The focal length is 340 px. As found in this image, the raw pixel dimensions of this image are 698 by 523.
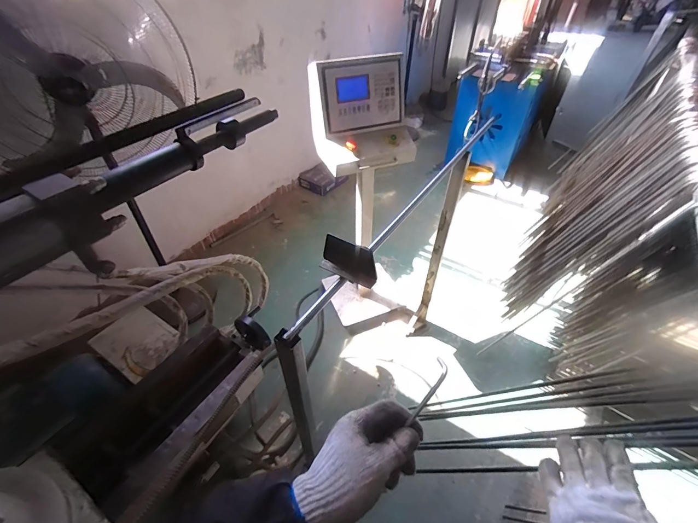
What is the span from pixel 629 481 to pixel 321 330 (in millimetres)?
1491

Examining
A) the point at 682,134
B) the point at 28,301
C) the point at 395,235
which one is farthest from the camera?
the point at 395,235

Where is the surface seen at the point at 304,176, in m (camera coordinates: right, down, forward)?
(-0.366, -0.702, 2.783)

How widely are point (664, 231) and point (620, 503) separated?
1522 millimetres

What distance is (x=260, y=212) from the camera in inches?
104.08

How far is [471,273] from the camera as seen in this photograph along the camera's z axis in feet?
6.974

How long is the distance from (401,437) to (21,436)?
1.175 meters

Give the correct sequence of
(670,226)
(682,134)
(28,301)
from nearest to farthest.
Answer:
(28,301), (682,134), (670,226)

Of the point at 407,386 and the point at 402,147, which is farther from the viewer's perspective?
the point at 407,386

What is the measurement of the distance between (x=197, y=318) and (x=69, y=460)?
3.406ft

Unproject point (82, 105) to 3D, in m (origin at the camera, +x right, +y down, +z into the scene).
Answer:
(-0.913, -0.534, 1.150)

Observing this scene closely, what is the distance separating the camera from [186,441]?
2.950 feet

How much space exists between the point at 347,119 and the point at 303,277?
112.9 centimetres

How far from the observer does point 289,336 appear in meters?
0.629

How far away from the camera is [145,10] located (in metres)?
1.119

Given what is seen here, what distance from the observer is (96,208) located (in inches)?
22.92

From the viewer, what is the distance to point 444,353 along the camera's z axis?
172.4cm

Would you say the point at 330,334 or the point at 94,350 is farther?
the point at 330,334

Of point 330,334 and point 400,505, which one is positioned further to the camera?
point 330,334

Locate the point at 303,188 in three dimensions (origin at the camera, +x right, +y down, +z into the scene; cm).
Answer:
(-37.8, -61.2, 280.8)

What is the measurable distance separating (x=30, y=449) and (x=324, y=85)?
4.713 feet

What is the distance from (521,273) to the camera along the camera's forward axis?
1562mm

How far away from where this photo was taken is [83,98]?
3.711 feet
